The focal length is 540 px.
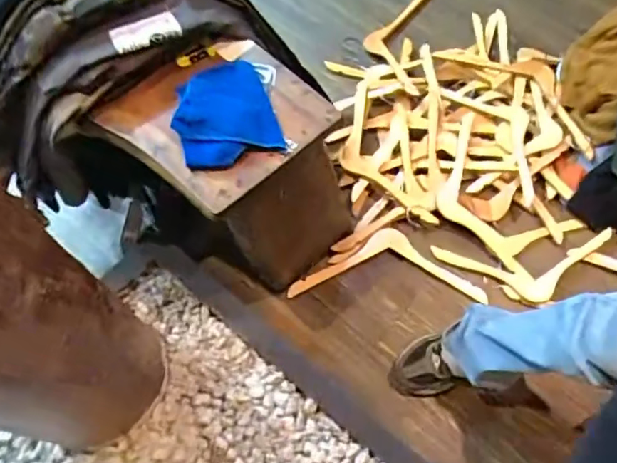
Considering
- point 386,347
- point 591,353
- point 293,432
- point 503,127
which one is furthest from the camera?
point 503,127

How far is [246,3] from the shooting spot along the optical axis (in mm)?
882

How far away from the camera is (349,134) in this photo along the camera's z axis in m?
1.25

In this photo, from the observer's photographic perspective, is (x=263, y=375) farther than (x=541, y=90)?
No

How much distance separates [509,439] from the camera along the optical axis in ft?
3.29

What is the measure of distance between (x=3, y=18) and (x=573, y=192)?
1117 millimetres

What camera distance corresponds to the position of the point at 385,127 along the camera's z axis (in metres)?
1.26

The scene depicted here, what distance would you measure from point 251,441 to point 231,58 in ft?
2.12

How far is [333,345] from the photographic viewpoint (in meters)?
1.11

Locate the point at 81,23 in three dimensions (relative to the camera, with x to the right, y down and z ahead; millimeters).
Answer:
(-313, -290, 768)

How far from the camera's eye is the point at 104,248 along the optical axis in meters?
1.21

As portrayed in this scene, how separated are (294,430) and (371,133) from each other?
669 millimetres

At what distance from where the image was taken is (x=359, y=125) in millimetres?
1256

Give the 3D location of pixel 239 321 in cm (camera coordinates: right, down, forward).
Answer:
(-12.8, 17.1, 106.6)

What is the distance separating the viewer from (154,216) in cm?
125.7

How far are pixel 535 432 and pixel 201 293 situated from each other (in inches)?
27.24

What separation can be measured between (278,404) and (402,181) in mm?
536

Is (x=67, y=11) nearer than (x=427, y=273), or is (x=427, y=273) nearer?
(x=67, y=11)

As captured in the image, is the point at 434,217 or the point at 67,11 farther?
the point at 434,217

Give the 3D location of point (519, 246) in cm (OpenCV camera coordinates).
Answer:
(46.3, 3.4, 114.1)

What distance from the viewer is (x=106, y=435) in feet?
3.02

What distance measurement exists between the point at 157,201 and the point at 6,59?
487mm

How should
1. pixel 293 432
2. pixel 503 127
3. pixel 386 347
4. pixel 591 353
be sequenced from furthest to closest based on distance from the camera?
1. pixel 503 127
2. pixel 386 347
3. pixel 293 432
4. pixel 591 353
